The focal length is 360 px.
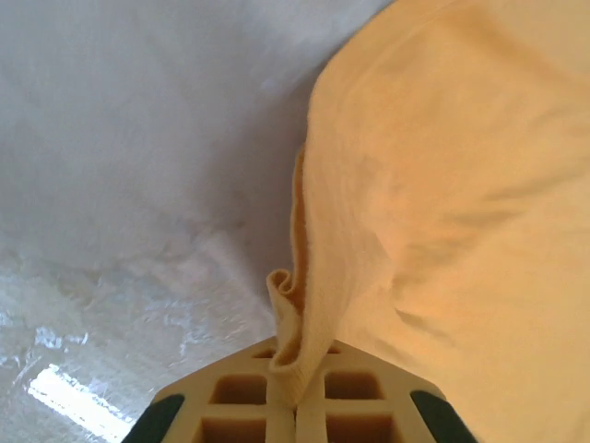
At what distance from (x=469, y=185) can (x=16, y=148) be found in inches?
9.33

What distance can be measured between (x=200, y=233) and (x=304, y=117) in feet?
0.254

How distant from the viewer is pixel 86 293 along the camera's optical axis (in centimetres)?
14.4

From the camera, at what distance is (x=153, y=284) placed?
156mm

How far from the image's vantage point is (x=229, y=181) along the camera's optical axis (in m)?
0.167

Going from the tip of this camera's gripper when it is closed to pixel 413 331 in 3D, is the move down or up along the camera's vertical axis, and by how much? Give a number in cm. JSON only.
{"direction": "down", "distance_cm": 3.4}

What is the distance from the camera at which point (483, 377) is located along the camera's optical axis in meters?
0.255

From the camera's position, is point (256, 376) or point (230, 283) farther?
point (230, 283)

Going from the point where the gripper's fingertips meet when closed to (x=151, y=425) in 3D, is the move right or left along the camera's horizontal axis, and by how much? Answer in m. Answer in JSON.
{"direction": "left", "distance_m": 0.023}

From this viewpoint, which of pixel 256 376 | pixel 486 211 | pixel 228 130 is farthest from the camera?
pixel 486 211

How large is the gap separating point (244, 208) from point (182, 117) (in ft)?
0.160

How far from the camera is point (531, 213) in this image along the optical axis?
0.254 metres

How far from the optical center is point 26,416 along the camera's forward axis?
13.8 cm

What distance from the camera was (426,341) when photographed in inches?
8.86

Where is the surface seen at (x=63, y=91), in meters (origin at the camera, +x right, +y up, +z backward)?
(-0.087, 0.049, -0.136)

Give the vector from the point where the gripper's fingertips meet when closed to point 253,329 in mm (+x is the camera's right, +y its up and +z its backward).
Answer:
(-19, -20, -85)

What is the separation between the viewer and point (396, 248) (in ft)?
0.681

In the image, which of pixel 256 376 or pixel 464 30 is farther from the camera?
pixel 464 30

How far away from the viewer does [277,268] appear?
18.1 centimetres

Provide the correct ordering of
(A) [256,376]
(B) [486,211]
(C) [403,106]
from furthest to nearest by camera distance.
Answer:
1. (B) [486,211]
2. (C) [403,106]
3. (A) [256,376]

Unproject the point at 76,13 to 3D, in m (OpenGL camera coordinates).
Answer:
(-0.083, 0.079, -0.136)

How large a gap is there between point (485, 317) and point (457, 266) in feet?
0.169

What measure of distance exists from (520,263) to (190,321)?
0.230 metres

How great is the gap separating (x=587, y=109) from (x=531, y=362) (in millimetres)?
196

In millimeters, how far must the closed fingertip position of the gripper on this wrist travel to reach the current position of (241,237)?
86

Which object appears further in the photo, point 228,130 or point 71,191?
point 228,130

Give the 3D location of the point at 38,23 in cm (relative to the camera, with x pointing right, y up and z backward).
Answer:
(-9.3, 7.2, -13.1)
